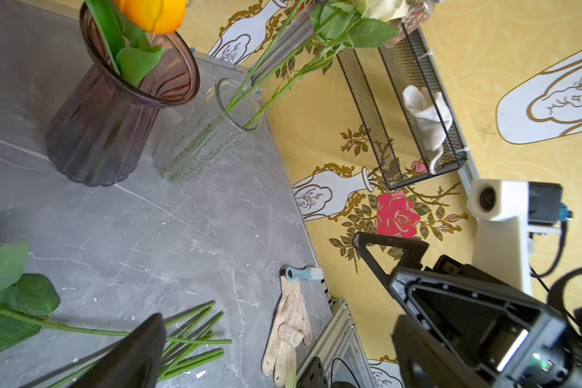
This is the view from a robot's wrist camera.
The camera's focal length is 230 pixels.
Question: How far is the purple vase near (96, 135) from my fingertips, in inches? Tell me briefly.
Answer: The distance separating the purple vase near (96, 135) from the fingertips is 11.2 in.

